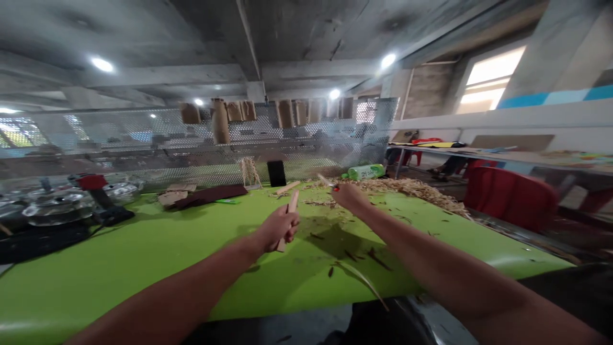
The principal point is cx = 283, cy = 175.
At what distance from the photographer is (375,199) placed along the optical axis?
0.580 m

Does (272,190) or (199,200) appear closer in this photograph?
(199,200)

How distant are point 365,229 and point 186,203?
637mm

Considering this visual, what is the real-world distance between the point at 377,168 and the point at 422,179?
3.282 meters

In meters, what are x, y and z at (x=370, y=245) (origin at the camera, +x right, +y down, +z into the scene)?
(0.201, 0.216, 0.353)

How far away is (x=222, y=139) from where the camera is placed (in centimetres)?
64.4

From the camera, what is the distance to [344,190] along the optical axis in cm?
40.5

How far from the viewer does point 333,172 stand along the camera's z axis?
91.4 cm

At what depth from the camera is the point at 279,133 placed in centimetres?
679.0

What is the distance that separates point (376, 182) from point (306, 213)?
1.401ft

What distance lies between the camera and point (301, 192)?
68.2cm

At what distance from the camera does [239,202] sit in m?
0.629

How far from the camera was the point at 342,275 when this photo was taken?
283 millimetres

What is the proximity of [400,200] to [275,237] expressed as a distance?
51.3 centimetres

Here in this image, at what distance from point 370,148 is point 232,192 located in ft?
2.493

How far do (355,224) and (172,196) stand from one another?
2.447ft

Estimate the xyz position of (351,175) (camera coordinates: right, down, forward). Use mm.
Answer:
(359, 4, 815)

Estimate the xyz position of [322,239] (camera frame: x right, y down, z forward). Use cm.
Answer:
(9.6, 21.4, 38.2)

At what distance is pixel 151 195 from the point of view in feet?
2.563
